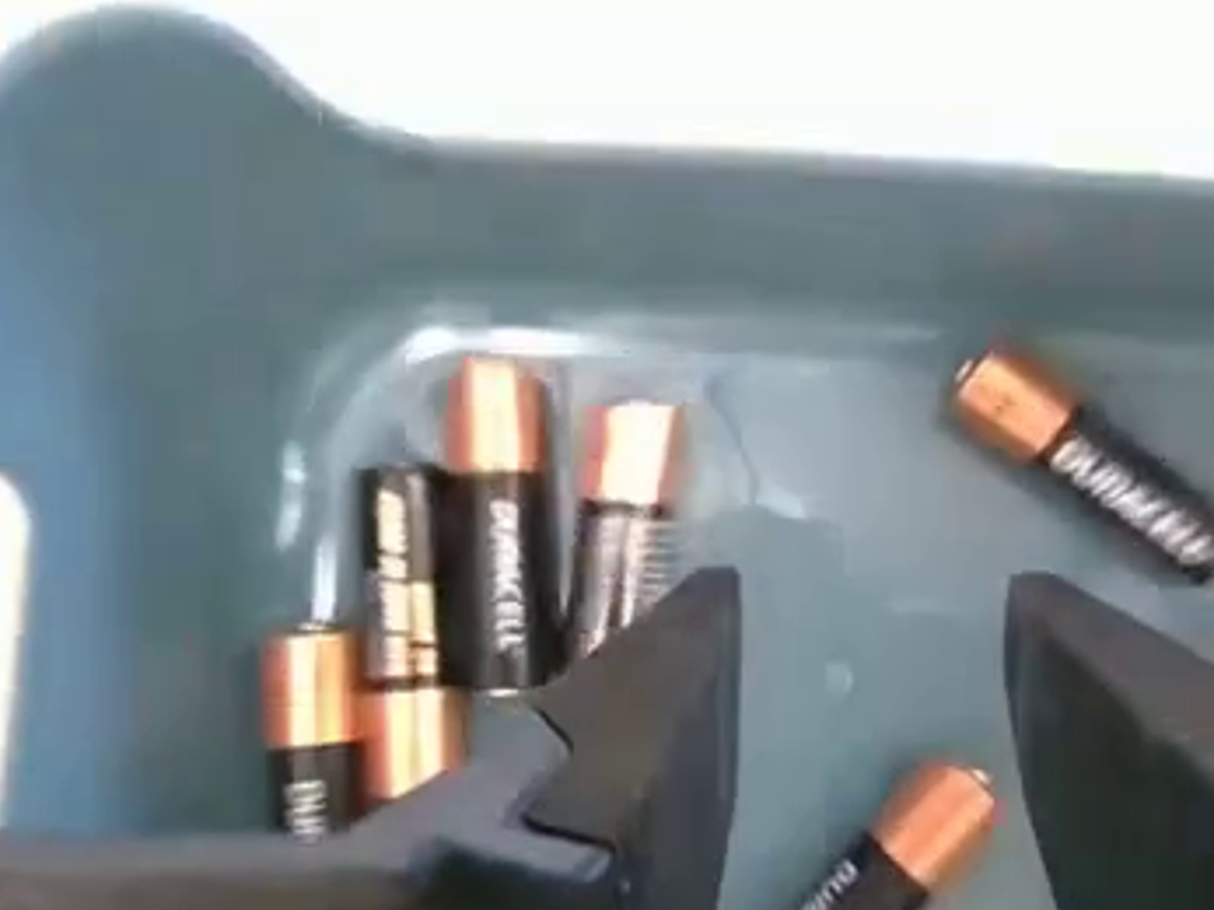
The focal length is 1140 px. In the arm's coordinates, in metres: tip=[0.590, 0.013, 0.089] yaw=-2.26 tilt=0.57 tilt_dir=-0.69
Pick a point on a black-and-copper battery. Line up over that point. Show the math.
Black-and-copper battery: pixel (921, 841)
Going straight down, the gripper lands at: (846, 654)
Offset right in the picture ≈ 0.011 m
Offset up in the picture ≈ -0.027 m
Picture right, in the arm's axes = (cos(yaw), sin(yaw)) = (cos(-2.26), sin(-2.26)) = (-0.636, -0.772)
Picture up, in the arm's axes = (-sin(yaw), cos(yaw)) = (0.772, -0.636)
Move = offset right × picture right + offset up × picture up = 0.011 × (-0.636, -0.772) + (-0.027) × (0.772, -0.636) = (-0.028, 0.009) m
Goal = tip + move = (0.590, 0.013) + (-0.028, 0.009) = (0.562, 0.022) m
Length of the move = √((-0.028)² + 0.009²) = 0.029 m
Lined up to begin with (within 0.02 m)? 0.029 ≥ 0.02, so no
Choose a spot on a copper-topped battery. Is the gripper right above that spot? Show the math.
Copper-topped battery: pixel (495, 425)
Going straight down, the gripper lands at: (846, 654)
Offset right in the picture ≈ -0.053 m
Offset up in the picture ≈ 0.033 m
Picture right, in the arm's axes = (cos(yaw), sin(yaw)) = (cos(-2.26), sin(-2.26)) = (-0.636, -0.772)
Picture up, in the arm's axes = (-sin(yaw), cos(yaw)) = (0.772, -0.636)
Move = offset right × picture right + offset up × picture up = -0.053 × (-0.636, -0.772) + 0.033 × (0.772, -0.636) = (0.059, 0.020) m
Goal = tip + move = (0.590, 0.013) + (0.059, 0.020) = (0.649, 0.033) m
Length of the move = √(0.059² + 0.020²) = 0.062 m
Lined up (within 0.02 m)? 0.062 ≥ 0.02, so no
